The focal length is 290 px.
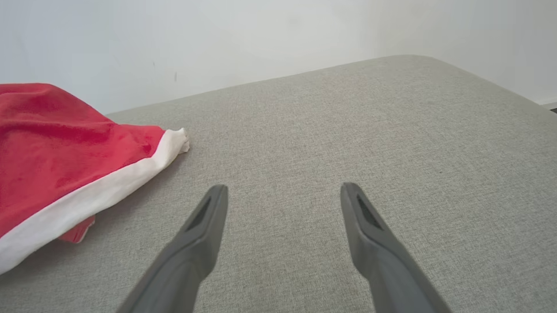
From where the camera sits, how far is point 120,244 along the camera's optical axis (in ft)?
0.723

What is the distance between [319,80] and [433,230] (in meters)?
0.296

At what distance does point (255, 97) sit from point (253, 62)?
0.892ft

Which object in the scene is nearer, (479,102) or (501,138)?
(501,138)

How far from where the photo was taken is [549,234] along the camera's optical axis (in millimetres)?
163

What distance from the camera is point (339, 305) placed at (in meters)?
0.155

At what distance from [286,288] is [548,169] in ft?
0.737

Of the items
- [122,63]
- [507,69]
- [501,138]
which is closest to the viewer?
[501,138]

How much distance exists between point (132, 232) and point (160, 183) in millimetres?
55

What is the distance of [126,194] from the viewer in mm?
230

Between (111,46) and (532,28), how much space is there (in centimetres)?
95.4

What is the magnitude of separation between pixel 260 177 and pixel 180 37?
1.585ft

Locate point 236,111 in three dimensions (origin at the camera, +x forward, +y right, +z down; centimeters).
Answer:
(37.4, -5.3, -5.7)

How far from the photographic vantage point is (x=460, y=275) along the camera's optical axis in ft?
0.512

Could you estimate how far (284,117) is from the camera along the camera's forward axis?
1.100 feet

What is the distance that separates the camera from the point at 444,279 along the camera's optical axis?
156 mm

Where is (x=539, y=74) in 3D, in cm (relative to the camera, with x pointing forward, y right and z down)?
(70.6, 68.6, -22.0)

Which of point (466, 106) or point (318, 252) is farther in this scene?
point (466, 106)

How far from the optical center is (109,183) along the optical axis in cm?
22.3

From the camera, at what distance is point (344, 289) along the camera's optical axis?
6.35 inches

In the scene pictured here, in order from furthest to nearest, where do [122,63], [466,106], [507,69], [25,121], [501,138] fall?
[507,69], [122,63], [466,106], [501,138], [25,121]

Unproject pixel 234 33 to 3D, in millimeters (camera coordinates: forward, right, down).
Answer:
(619, -90, -256)
